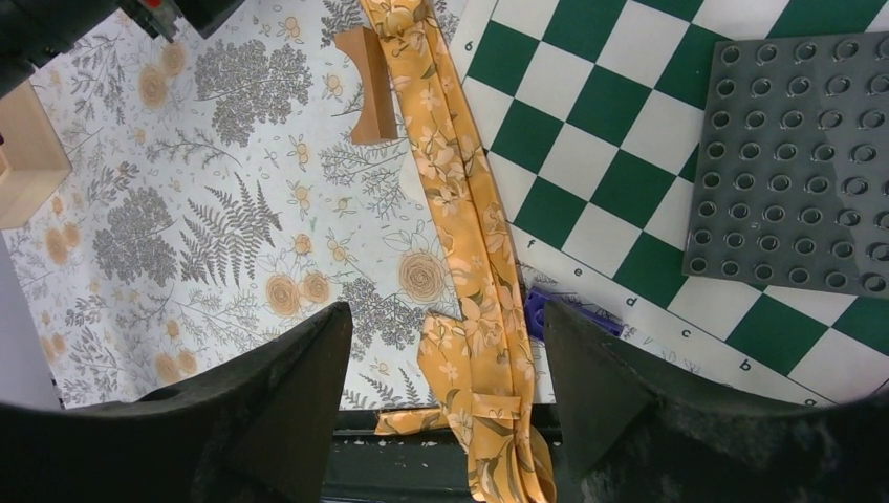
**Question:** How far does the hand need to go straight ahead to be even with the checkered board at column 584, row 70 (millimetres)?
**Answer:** Approx. 181 millimetres

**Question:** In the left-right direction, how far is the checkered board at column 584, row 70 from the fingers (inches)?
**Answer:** Right 3.3 inches

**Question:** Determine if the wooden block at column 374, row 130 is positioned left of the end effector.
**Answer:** Yep

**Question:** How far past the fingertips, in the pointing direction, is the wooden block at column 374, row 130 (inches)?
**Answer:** Approx. 7.4 inches

